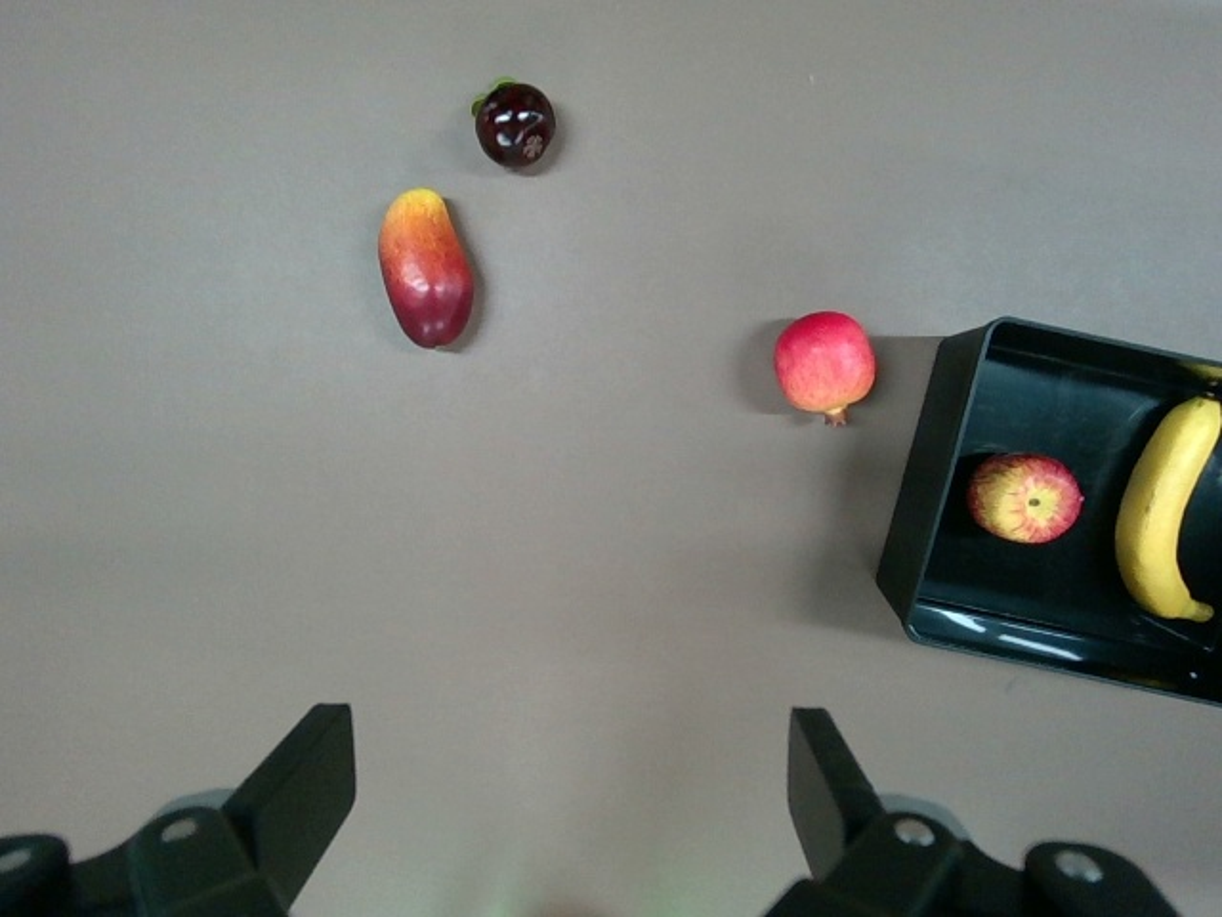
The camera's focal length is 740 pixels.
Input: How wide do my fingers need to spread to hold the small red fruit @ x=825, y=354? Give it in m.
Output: My estimate is 0.079 meters.
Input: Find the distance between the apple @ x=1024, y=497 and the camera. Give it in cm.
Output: Approximately 55.7 centimeters.
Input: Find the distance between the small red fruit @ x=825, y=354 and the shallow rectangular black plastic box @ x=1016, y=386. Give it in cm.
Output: Straight line: 19.1 centimeters.
